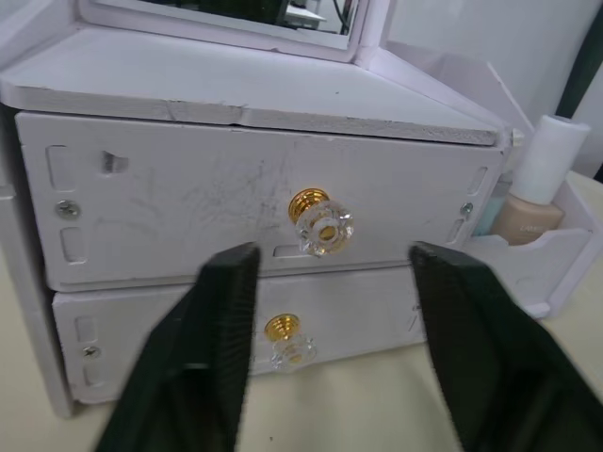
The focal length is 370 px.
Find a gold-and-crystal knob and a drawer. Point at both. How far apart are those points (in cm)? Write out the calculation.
Gold-and-crystal knob: at (323, 223), depth ≈ 11.5 cm
Drawer: at (166, 195), depth ≈ 10.7 cm
Difference across the image ≈ 4.6 cm
Depth difference = 11.5 - 10.7 = 0.8 cm
Distance = √(difference across the image² + depth difference²) = √(4.6² + 0.8²) = 4.7 cm
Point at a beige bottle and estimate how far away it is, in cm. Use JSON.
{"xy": [529, 214], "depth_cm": 20.4}
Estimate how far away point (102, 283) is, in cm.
11.6
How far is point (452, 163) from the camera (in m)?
0.14
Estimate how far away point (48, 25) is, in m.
0.14
